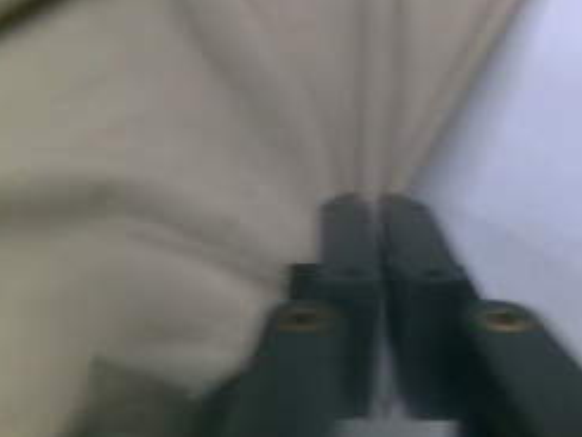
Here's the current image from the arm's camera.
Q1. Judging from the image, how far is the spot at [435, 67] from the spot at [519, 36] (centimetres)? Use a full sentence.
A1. The spot at [435, 67] and the spot at [519, 36] sit about 3.1 cm from each other.

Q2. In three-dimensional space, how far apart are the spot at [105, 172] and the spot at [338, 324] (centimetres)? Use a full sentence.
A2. distance from the spot at [105, 172] to the spot at [338, 324] is roughly 8.1 cm

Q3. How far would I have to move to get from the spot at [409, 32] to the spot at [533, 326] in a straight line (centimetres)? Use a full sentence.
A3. Measured in 3D, the distance from the spot at [409, 32] to the spot at [533, 326] is 9.0 cm.

